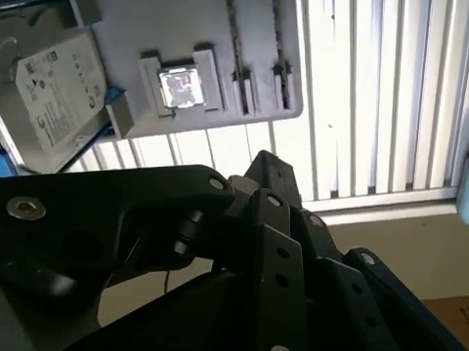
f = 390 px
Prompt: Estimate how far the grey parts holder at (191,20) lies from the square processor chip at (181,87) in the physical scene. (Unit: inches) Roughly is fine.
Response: 2 inches.

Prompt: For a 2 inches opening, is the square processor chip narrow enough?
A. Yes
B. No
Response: A. Yes

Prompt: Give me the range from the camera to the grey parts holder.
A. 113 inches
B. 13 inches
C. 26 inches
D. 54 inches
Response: B. 13 inches

